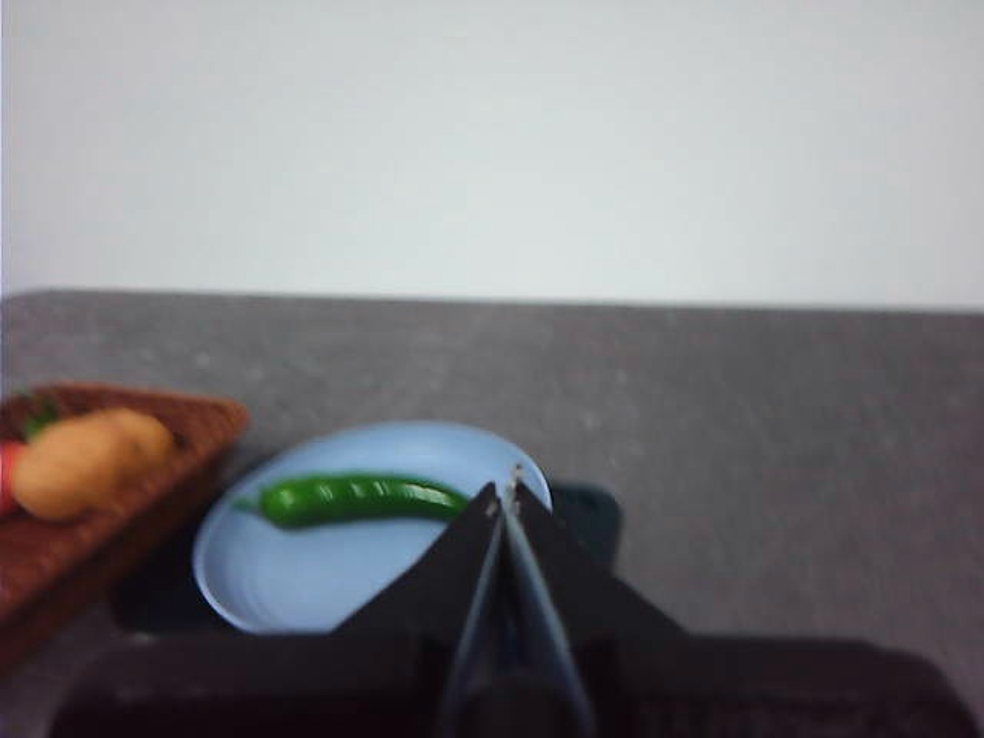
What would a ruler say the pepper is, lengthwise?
12 cm
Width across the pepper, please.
3 cm
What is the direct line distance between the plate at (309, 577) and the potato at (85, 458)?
16 cm
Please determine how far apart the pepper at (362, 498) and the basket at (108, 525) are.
13 cm
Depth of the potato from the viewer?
42 cm
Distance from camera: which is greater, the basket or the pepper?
the pepper
